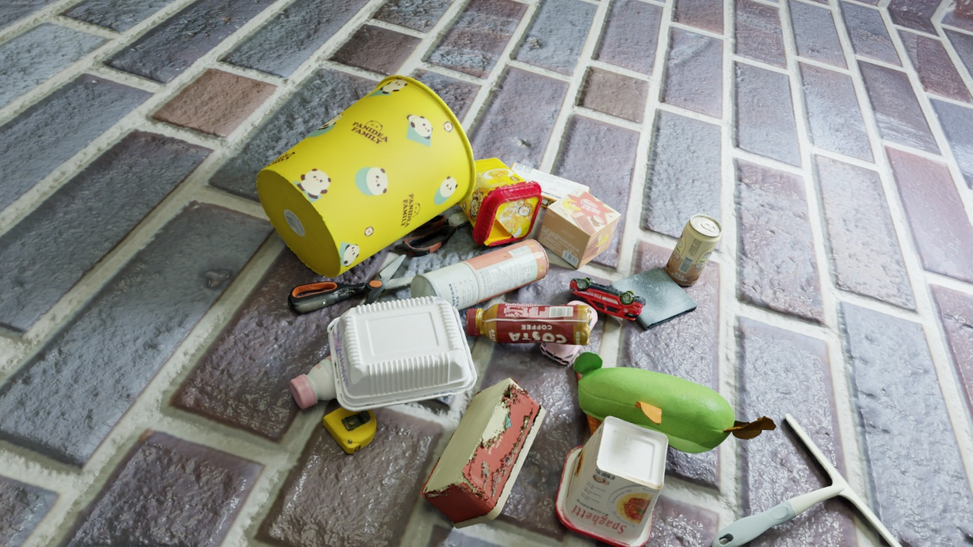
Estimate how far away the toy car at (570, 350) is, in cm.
103.6
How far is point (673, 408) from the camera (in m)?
0.834
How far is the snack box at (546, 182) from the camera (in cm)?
128.4
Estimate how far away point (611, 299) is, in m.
1.062
